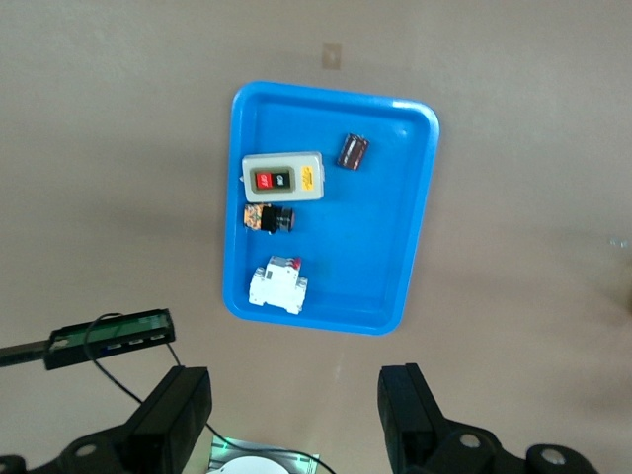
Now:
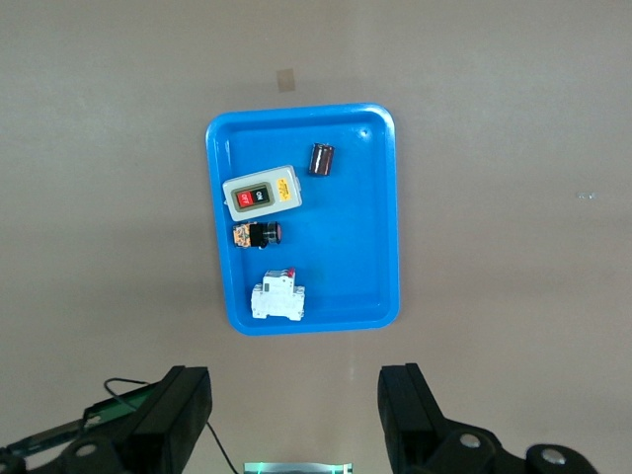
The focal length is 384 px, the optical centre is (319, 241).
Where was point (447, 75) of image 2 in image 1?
[508, 86]
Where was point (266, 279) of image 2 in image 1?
[269, 267]
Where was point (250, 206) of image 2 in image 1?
[268, 189]
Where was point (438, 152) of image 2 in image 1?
[478, 168]
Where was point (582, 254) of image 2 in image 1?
[596, 299]
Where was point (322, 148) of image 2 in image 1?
[356, 140]
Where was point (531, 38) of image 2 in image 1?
[609, 62]
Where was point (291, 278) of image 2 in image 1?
[296, 270]
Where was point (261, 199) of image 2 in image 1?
[281, 185]
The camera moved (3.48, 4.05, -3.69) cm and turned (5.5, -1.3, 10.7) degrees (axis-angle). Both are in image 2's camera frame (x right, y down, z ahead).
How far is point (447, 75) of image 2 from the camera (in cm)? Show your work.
In image 1: (508, 86)
Lens distortion: small
Corrected for the turn = (508, 86) rotated by (-5.5, 1.3, -10.7) degrees = (484, 94)
Shift in x = 484 - 447 = 37 px
Pixels from centre = 484 - 319 = 165 px
Depth = (focal length · move right - pixels from centre · move ahead) / shift = (384 · 3.48 - 165 · (-3.69)) / 37 = (1336.32 - (-608.85)) / 37 = 1945.17 / 37 = 52.6 cm
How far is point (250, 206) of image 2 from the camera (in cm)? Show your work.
In image 1: (268, 189)
Lens distortion: small
Corrected for the turn = (268, 189) rotated by (-5.5, 1.3, -10.7) degrees = (272, 235)
Shift in y = 235 - 206 = 29 px
Pixels from centre = 235 - 241 = -6 px
Depth = (focal length · move down - pixels from centre · move ahead) / shift = (384 · 4.05 - (-6) · (-3.69)) / 29 = (1555.2 - 22.14) / 29 = 1533.06 / 29 = 52.9 cm
